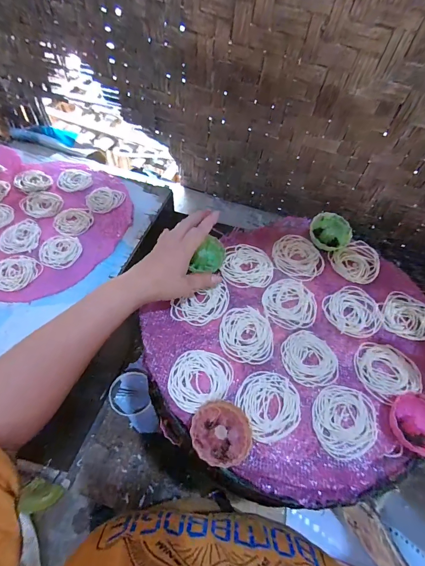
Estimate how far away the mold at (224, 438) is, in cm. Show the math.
Endpoints: (221, 400), (221, 467)
Real size ≈ 6.9 cm
Size in the image = 467 − 400 = 67 px
Focal length ≈ 310 px
Depth = focal length × real size / size in the image = 310 × 6.9 / 67 = 31.9 cm
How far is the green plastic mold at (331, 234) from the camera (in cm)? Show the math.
Endpoints: (309, 232), (352, 232)
Real size ≈ 6.6 cm
Size in the image = 352 − 309 = 43 px
Depth = focal length × real size / size in the image = 310 × 6.6 / 43 = 47.6 cm
